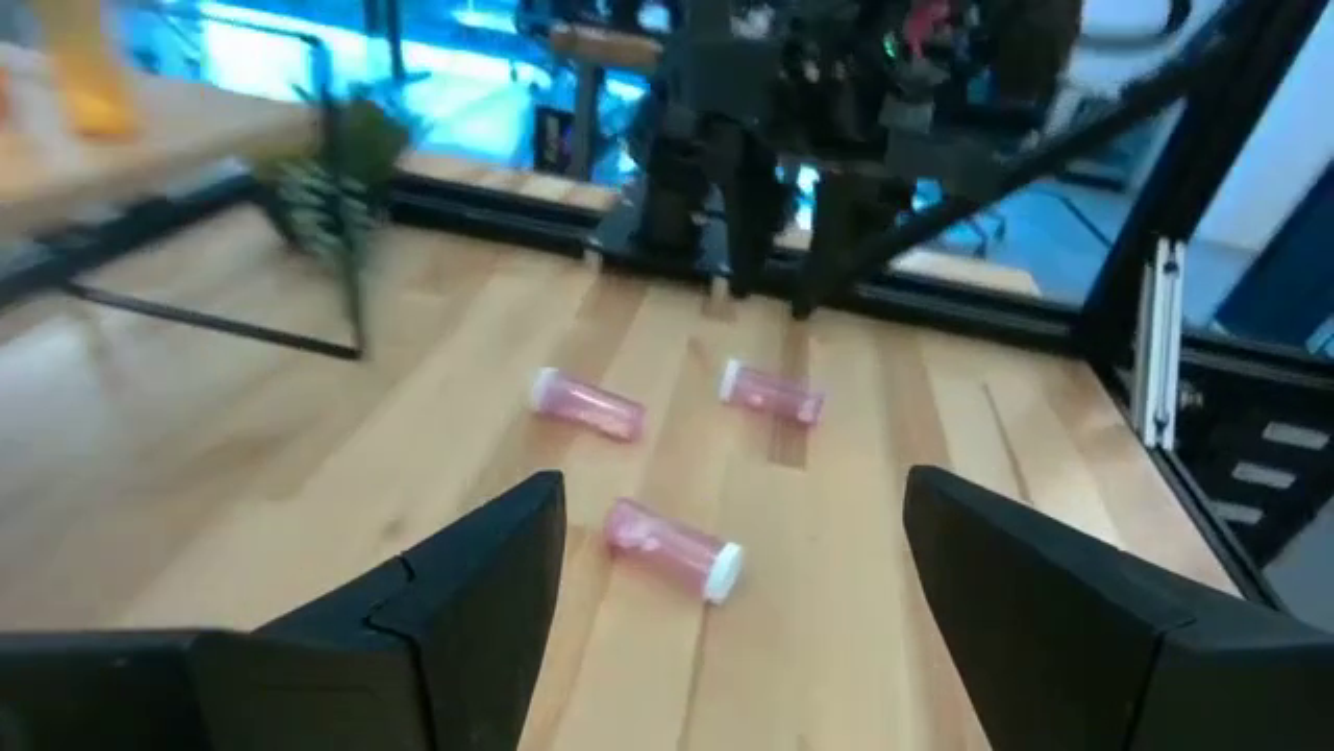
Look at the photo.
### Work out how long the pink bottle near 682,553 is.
65 mm.

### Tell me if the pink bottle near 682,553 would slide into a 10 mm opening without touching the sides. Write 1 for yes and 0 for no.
0

